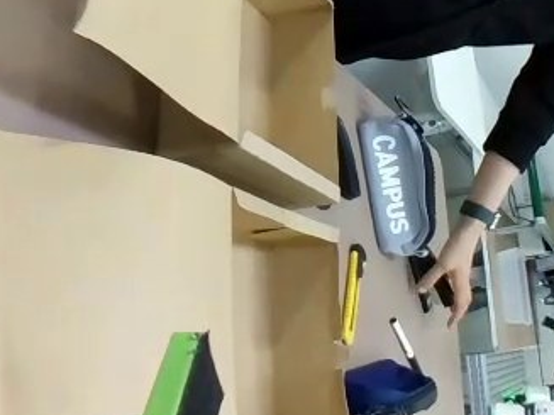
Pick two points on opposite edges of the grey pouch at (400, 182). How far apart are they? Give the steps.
True size ≈ 21.6 cm
Edges: (390, 117), (413, 254)
Apparent size = √((413 − 390)² + (254 − 117)²) = 139 px
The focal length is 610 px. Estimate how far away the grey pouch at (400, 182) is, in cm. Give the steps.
Distance from the camera = focal length × true size / apparent size = 610 × 21.6 / 139 = 94.8 cm
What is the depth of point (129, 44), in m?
0.336
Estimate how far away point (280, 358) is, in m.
0.594
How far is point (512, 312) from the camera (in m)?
2.130
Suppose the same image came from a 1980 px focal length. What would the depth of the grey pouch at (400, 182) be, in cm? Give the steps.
Distance from the camera = focal length × true size / apparent size = 1980 × 21.6 / 139 = 307.7 cm
